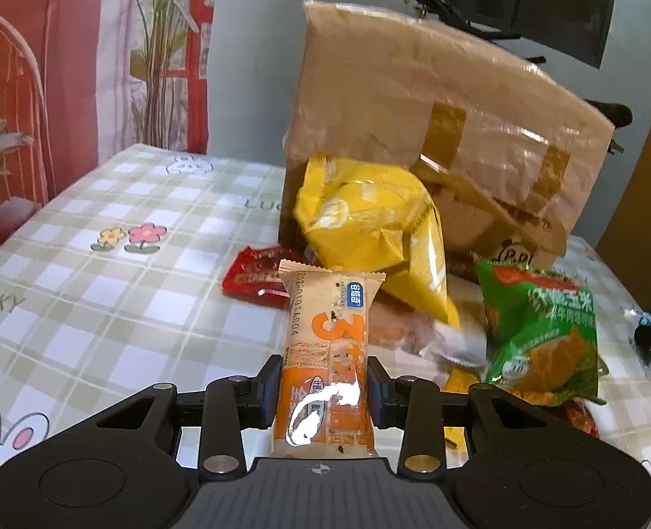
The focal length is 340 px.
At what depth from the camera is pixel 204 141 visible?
78.4 cm

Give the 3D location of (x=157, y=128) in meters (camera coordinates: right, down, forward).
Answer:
(-0.338, -0.280, 0.599)

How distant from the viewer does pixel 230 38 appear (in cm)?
90.6

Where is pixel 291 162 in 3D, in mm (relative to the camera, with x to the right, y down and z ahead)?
(-27, -83, 272)

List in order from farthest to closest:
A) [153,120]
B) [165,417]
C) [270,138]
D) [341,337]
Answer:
[270,138]
[153,120]
[341,337]
[165,417]

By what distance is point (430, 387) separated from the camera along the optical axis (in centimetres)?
9.2

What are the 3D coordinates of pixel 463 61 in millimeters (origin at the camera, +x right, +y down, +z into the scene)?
(100, -149, 204)

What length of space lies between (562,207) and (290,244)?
0.863ft

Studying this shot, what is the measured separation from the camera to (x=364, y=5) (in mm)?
1146

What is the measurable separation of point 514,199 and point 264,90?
1.097 m

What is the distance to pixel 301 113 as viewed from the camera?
24.6 cm

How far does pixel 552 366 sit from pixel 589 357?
0.133 feet

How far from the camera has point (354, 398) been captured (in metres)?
0.116

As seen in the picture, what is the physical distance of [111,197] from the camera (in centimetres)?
35.7

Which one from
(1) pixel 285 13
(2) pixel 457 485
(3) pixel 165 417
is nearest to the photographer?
(2) pixel 457 485

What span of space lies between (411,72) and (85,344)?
30.7 centimetres

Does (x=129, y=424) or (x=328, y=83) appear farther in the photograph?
(x=328, y=83)

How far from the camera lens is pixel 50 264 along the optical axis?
0.249 meters

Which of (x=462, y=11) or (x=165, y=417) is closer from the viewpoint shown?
(x=165, y=417)

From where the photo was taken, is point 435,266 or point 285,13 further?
point 285,13

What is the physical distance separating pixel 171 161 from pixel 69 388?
382 millimetres

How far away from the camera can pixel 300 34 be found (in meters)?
1.069

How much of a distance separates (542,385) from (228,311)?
244 millimetres
